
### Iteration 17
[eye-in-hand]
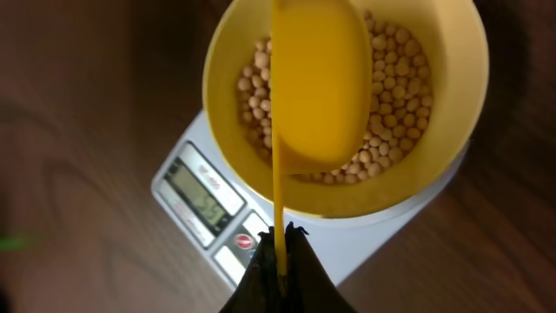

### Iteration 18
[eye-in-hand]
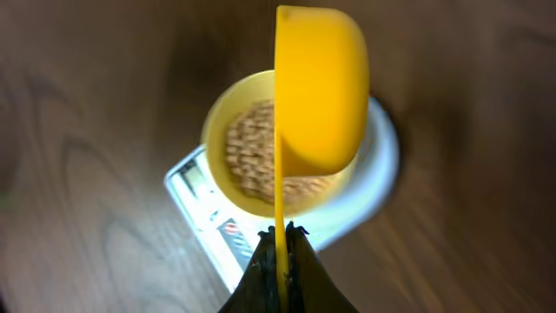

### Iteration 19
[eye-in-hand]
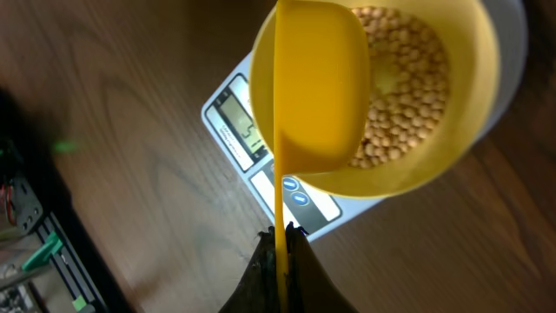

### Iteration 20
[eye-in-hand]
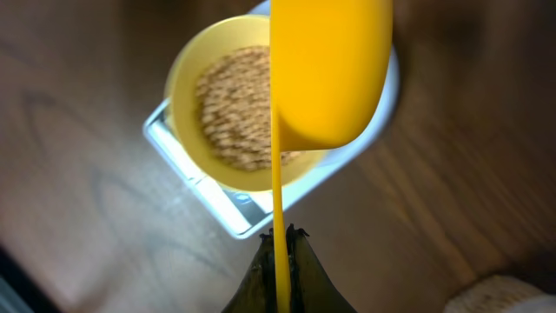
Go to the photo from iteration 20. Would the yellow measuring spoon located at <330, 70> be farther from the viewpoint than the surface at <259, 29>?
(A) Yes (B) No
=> B
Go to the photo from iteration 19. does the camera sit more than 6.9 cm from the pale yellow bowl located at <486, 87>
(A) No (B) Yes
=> B

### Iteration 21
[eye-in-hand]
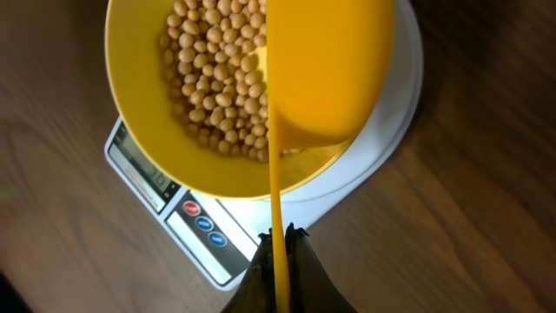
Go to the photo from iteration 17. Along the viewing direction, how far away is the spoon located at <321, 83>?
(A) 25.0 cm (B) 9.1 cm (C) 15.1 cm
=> B
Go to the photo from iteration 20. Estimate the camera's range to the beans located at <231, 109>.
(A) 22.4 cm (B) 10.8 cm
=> A
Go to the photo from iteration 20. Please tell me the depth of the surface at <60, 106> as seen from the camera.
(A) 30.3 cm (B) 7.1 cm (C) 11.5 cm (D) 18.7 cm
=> A
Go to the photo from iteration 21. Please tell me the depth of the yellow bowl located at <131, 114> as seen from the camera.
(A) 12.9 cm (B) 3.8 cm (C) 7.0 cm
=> A
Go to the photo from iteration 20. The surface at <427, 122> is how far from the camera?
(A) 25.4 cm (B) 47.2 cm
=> A
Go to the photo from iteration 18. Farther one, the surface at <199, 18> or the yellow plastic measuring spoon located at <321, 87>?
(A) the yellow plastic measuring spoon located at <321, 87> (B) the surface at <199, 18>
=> B
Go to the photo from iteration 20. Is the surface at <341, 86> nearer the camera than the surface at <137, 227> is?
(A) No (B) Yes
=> B
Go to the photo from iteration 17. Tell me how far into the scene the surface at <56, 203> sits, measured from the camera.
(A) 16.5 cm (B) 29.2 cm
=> B
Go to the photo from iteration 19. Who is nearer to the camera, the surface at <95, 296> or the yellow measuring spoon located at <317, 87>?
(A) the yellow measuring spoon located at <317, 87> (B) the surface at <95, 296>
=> A
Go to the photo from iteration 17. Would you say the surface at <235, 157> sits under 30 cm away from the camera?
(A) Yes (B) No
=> A
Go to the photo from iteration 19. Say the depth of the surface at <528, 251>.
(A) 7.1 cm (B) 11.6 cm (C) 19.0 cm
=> C
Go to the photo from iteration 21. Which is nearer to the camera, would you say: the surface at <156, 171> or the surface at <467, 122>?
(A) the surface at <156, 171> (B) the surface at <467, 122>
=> B
